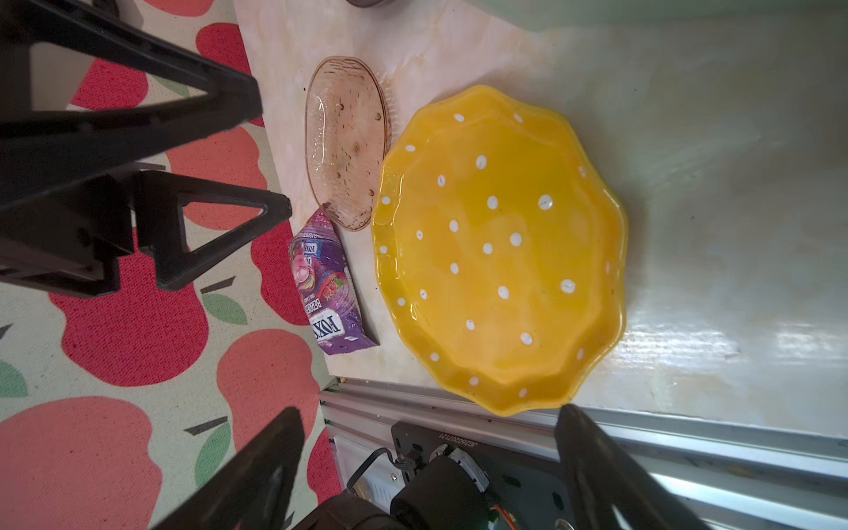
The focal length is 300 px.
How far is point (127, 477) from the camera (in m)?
0.34
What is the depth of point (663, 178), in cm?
13.6
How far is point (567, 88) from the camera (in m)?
0.16
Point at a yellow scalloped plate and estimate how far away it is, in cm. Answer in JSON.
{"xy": [499, 223], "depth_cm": 19.1}
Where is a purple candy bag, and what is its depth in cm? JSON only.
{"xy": [319, 262], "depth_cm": 33.4}
